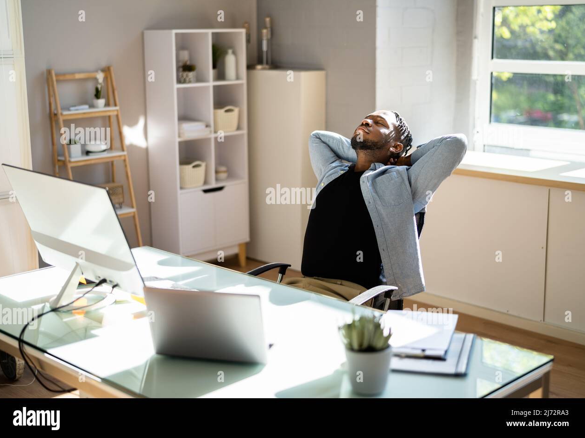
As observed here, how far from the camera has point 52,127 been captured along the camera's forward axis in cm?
400

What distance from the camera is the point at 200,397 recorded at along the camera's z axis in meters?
1.55

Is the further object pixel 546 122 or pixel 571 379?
pixel 546 122

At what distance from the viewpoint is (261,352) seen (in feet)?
5.58

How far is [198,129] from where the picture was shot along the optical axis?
4.47 metres

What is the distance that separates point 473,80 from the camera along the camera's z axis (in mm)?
4537

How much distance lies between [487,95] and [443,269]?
1251 mm

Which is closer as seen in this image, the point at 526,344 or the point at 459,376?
the point at 459,376

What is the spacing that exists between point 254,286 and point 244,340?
651 millimetres

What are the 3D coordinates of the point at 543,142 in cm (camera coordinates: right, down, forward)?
(155, -47, 428)

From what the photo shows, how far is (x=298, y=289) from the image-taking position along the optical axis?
2297mm

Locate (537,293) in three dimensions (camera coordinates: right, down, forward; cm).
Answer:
(130, 40, 367)

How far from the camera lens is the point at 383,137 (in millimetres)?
2776

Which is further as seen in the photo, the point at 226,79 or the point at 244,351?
the point at 226,79

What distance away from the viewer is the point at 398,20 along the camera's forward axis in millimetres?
4227

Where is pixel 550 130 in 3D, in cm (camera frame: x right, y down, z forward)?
(158, -54, 425)

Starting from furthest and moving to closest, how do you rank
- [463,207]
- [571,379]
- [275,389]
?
[463,207] → [571,379] → [275,389]

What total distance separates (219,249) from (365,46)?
66.3 inches

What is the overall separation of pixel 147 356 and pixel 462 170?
2541 mm

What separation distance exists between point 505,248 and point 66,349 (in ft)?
8.57

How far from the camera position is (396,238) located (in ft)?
8.45

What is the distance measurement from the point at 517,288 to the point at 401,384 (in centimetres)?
237

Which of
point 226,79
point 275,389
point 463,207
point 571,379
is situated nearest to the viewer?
point 275,389
